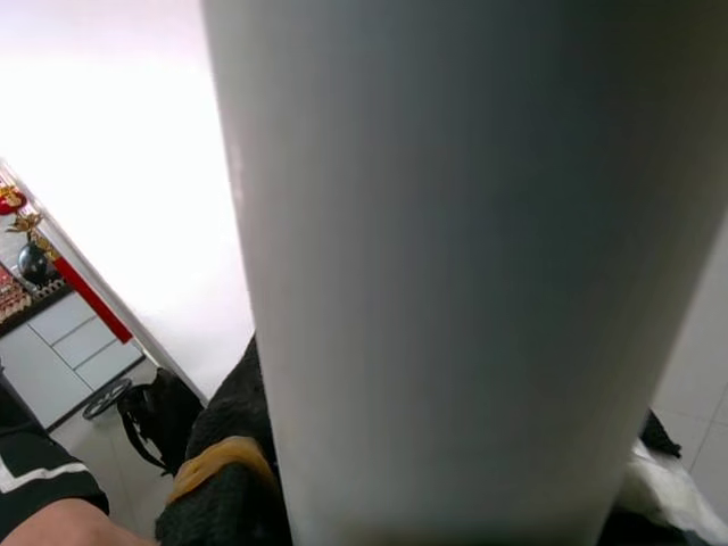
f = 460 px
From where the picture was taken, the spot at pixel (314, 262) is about 48 millimeters away.
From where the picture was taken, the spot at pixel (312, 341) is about 53 millimeters away.
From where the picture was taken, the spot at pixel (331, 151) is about 43 millimeters away.
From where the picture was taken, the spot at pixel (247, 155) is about 51 millimeters away.
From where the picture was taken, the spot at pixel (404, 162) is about 41 millimeters away.
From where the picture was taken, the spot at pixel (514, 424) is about 51 millimeters away.
